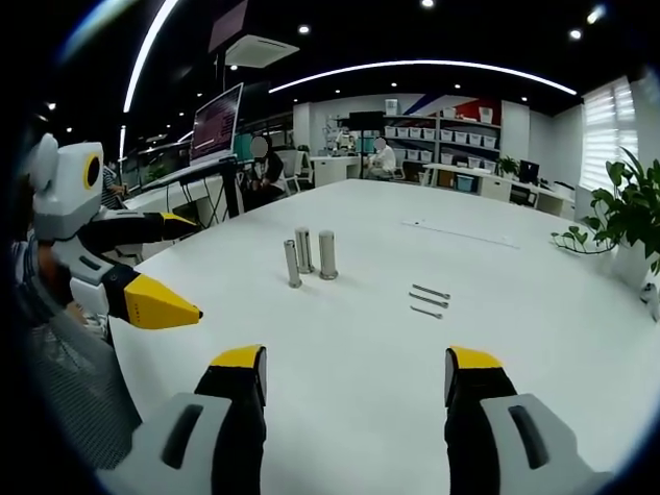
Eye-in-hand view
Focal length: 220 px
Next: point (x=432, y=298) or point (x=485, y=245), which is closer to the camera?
point (x=432, y=298)
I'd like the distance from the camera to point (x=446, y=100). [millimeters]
3772mm
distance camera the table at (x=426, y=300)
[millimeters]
246mm
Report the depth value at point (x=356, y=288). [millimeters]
280mm
